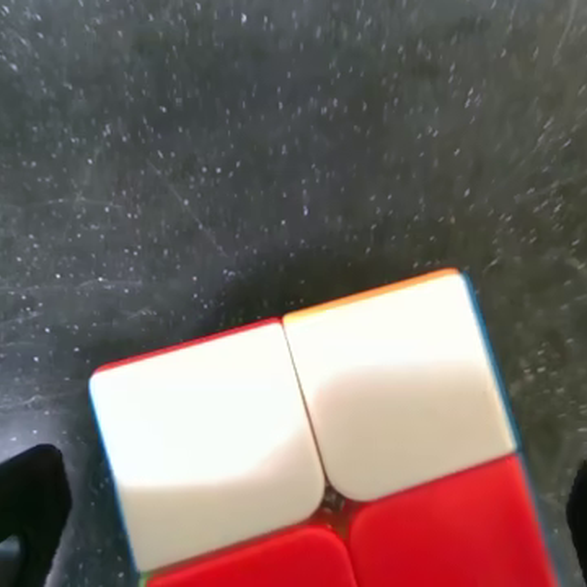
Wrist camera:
the cube located at (x=212, y=455) horizontal side vs hand: Left
Camera frame vertical offset sign from the tool axis for the cube located at (x=212, y=455): Up
